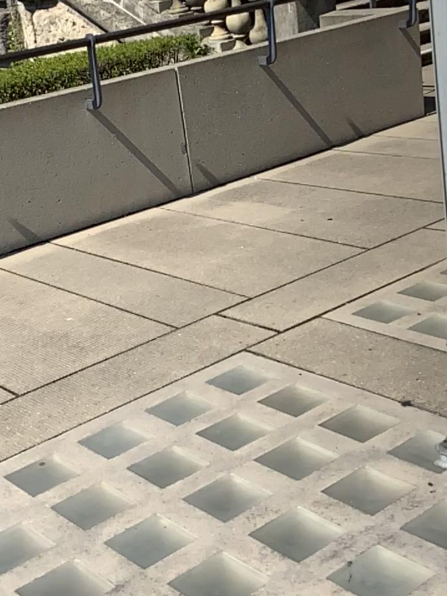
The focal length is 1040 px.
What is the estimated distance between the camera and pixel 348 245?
190 inches

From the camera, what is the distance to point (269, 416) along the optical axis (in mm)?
3290

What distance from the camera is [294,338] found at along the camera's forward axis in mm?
3883

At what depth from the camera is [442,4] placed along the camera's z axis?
219 centimetres

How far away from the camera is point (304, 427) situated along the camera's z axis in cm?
320

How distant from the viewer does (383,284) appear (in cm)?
426

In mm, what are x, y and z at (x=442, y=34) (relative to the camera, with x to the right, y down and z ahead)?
(473, -572, 2252)

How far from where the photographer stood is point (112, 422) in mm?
3388

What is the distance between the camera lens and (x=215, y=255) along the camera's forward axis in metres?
4.97

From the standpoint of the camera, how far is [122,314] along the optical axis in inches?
172
